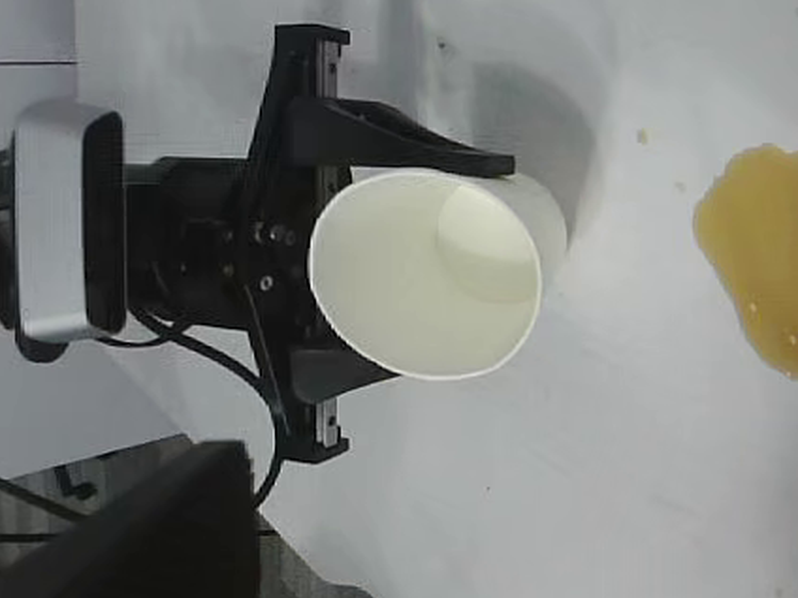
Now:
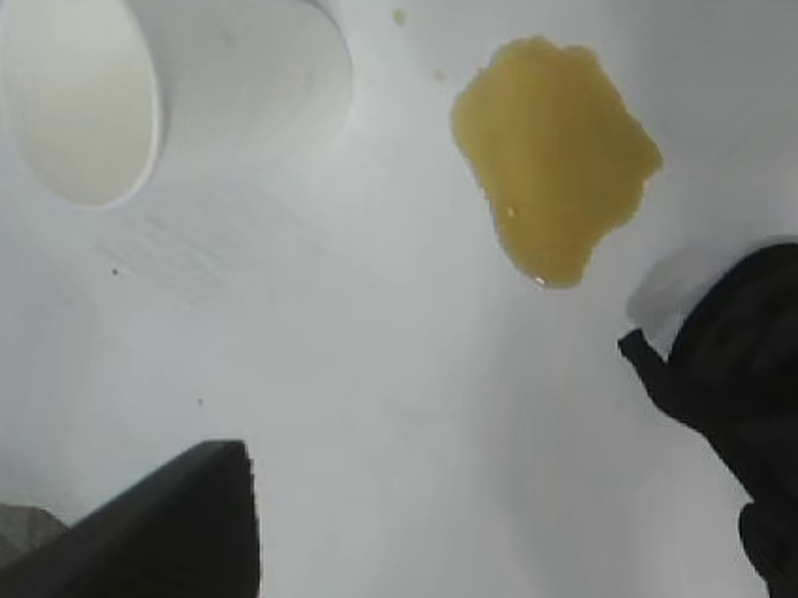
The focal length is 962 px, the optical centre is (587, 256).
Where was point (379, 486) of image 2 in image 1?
[647, 571]
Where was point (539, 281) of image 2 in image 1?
[785, 373]
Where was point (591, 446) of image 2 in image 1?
out of view
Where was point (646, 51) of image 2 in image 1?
out of view
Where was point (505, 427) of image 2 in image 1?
[762, 516]
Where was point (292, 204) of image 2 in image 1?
[558, 310]
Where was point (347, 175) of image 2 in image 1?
[603, 282]
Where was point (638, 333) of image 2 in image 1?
out of view
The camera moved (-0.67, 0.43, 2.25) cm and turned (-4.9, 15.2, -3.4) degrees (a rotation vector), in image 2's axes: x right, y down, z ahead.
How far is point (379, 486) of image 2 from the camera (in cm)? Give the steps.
Match in image 1: (647, 571)
Lens distortion: small
With the camera's turn undone = (647, 571) rotated by (4.9, -15.2, 3.4) degrees = (374, 483)
Disparity in x = 374 - 379 = -5 px, too small to triangulate
Depth by eye ~ 34.3 cm
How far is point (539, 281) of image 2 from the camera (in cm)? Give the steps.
Match in image 1: (785, 373)
Lens distortion: small
With the camera's turn undone = (785, 373) rotated by (4.9, -15.2, 3.4) degrees = (522, 292)
Disparity in x = 522 - 539 = -17 px
Pixels from centre = 522 - 587 = -65 px
Depth = (focal length * move right - pixels from centre * move ahead) / disparity = (962 * (-0.67) - (-65) * 2.25) / (-17) = (-644.54 - (-146.25)) / (-17) = -498.29 / (-17) = 29.3 cm
